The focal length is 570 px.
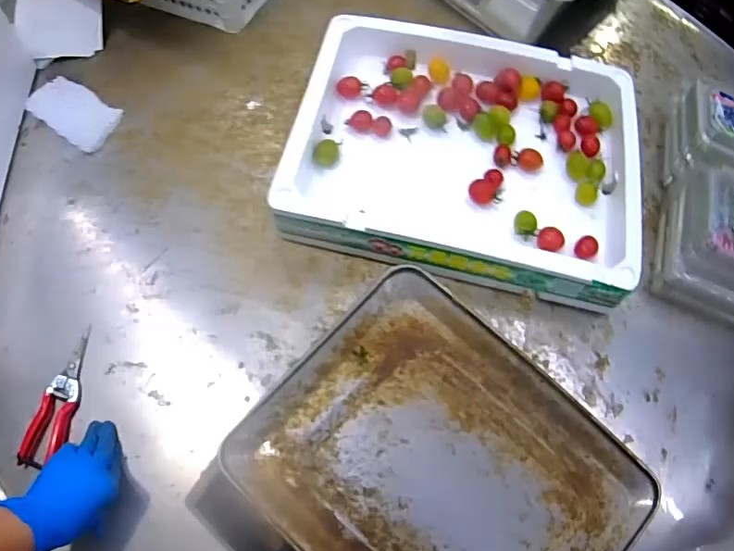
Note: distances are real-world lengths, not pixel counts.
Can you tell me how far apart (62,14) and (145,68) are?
6.87 inches

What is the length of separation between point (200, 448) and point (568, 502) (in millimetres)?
365

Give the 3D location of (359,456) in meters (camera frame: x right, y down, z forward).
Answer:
(-0.002, 0.149, 0.455)

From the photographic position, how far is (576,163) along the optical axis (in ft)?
2.108

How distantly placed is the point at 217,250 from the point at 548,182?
404mm

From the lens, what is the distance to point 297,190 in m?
0.590

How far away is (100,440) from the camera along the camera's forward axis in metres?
0.526

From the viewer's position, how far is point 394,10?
2.601 ft

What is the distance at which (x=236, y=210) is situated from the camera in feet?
2.166

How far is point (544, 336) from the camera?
608mm

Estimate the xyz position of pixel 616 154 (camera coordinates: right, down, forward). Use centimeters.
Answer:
(31.2, -13.7, 63.7)

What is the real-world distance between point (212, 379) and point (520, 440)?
0.321m

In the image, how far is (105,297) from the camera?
61.2cm

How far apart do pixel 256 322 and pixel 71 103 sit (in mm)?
449

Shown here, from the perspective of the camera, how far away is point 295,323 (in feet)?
1.979

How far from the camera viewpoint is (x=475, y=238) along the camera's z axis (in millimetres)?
597

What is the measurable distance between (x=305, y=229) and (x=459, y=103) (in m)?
0.262

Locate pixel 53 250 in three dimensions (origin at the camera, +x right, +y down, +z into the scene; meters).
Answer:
(-0.388, -0.029, 0.631)
